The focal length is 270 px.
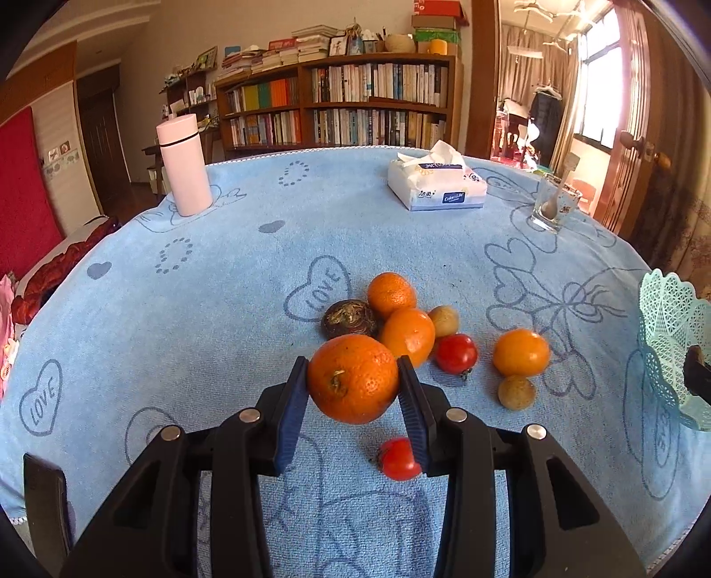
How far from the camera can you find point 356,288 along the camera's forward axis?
0.241 metres

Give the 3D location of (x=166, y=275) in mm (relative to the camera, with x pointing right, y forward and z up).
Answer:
(-198, 242, 18)

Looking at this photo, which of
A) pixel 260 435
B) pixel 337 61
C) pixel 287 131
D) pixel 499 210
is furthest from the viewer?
pixel 287 131

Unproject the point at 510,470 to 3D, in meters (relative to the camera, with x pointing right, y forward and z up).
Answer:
(0.048, 0.060, -0.054)

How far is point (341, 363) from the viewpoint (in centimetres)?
10.0

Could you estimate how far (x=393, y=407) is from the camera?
16.3 centimetres

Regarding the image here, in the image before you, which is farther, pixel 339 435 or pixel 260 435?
pixel 339 435

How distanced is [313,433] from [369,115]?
4.659 ft

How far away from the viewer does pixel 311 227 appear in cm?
30.5

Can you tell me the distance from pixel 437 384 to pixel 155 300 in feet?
0.858

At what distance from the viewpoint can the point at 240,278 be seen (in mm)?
248

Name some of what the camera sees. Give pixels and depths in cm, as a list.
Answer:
- spoon (553,205): 30.7 cm
- cloth-covered table (222,311): 21.8 cm
- tissue pack (438,185): 32.3 cm
- dark brown fruit (350,318): 18.9 cm
- pink flask (185,165): 31.1 cm

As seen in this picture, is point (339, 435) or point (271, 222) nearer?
point (339, 435)

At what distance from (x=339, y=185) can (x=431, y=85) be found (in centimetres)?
101.4

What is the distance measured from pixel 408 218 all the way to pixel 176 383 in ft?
0.985

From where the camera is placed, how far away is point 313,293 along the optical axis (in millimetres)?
237

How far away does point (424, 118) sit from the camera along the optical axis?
3.407 ft

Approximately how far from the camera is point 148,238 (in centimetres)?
29.0
